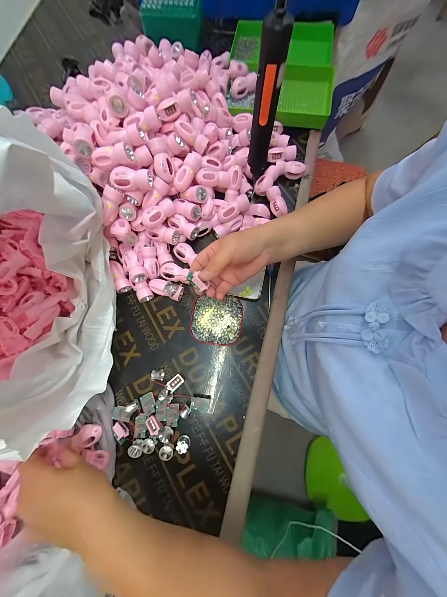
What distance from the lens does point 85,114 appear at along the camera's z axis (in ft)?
1.188

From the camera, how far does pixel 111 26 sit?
62.0 centimetres

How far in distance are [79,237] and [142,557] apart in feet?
1.344

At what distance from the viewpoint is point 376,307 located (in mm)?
205

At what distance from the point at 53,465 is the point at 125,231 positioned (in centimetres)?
35.9

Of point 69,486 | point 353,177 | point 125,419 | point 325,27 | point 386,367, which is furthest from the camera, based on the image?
point 353,177

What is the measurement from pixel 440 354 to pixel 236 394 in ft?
0.958

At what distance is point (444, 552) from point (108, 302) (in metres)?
0.482

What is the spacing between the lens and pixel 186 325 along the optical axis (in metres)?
0.403

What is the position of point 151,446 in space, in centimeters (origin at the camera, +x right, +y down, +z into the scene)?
(-12.5, 25.7, 35.1)

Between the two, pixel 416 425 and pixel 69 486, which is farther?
pixel 69 486

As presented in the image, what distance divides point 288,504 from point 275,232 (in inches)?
44.89

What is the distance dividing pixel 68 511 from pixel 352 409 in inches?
13.25

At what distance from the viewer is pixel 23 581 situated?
0.257m

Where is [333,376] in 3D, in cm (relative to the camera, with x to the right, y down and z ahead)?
(12.0, 8.5, 22.1)

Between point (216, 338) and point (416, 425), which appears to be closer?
point (416, 425)

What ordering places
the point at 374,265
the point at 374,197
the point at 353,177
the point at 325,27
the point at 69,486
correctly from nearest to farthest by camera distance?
1. the point at 374,265
2. the point at 69,486
3. the point at 374,197
4. the point at 325,27
5. the point at 353,177

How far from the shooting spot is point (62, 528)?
0.228 metres

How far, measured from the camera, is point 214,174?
397 millimetres

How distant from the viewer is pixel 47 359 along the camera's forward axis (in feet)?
1.141

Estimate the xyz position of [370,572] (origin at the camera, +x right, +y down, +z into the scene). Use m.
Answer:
(0.125, 0.233, 0.172)

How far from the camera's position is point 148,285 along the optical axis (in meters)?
0.403

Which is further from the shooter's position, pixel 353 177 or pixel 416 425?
pixel 353 177
